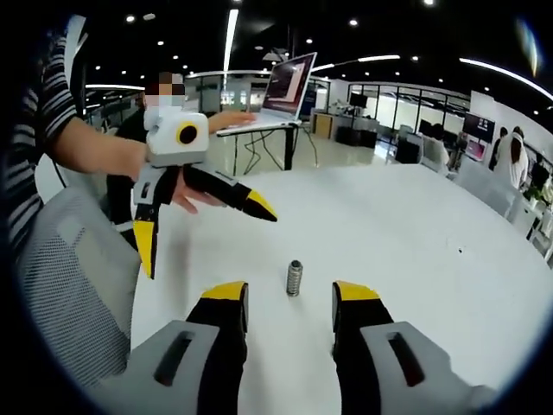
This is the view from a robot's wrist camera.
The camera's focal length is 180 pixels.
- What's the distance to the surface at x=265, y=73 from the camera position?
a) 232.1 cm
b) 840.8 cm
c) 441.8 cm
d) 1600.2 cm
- c) 441.8 cm
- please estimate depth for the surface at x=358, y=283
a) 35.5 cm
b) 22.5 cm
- b) 22.5 cm
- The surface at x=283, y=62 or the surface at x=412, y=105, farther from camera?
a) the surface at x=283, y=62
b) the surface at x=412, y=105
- b) the surface at x=412, y=105
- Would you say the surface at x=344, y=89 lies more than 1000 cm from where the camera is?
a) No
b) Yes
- a) No
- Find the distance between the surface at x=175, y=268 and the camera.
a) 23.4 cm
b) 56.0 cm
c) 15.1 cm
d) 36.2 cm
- a) 23.4 cm
